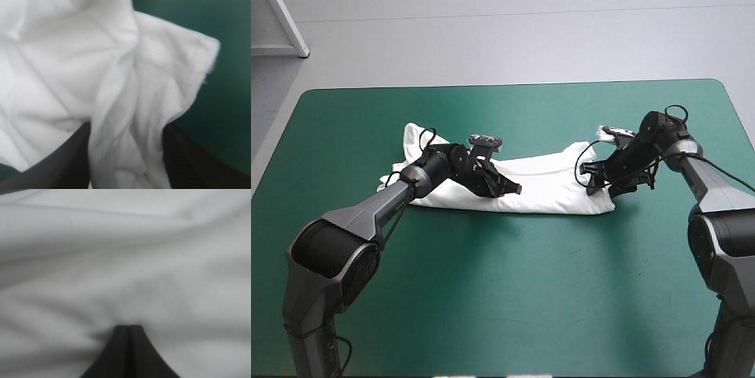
Input: Point [243, 257] and the T-shirt at [145, 262]: distance? (Unit: millimeters)
Output: 58 mm
Input: Point [36, 368] and point [129, 222]: distance? (Unit: millimeters)
Output: 86 mm
Input: Point [76, 351] and point [31, 323]: distance? (Unit: millimeters)
Output: 25 mm
Input: Point [216, 230] and point [239, 198]: distance? (Unit: millimeters)
Output: 24 mm
Input: Estimate how far from the lens the T-shirt at [145, 262] is. (Unit: millimeters)
Output: 128 mm
Input: Estimate how far from the lens point [31, 323] is. (Unit: millimeters)
Output: 116 mm
Input: Need depth of point [36, 368] from the camera. (Unit: millimeters)
Output: 121 mm
Input: What's the camera's distance to point [239, 198]? (Unit: millimeters)
Output: 141 mm
